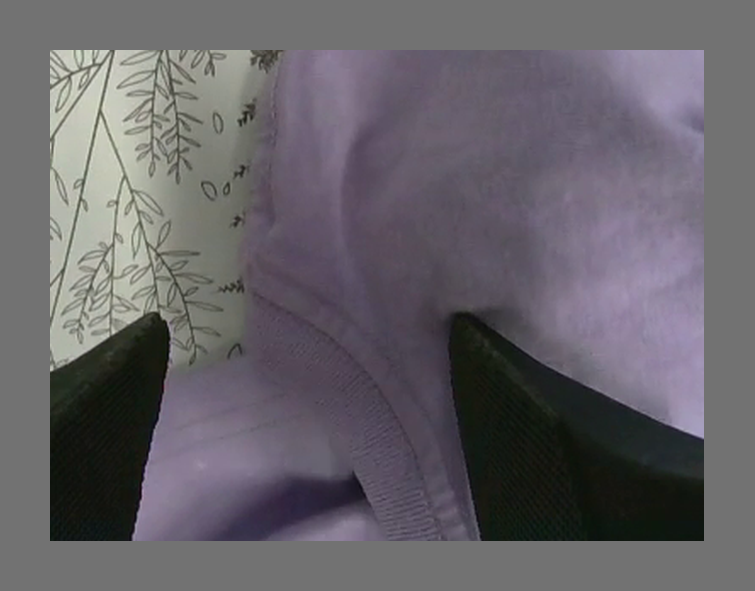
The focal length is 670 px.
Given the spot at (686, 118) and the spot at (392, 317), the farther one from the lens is the spot at (392, 317).
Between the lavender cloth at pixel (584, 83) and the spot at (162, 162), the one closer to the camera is the lavender cloth at pixel (584, 83).
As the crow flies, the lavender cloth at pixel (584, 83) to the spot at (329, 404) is 9.4 cm.
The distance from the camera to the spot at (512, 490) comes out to 10.7 cm.
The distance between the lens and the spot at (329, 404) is 16.8 cm.
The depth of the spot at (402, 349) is 15.5 cm.
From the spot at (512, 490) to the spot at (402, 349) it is 5.4 cm.
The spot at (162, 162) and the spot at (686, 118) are 11.4 cm apart.
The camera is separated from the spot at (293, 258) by 15.5 cm.
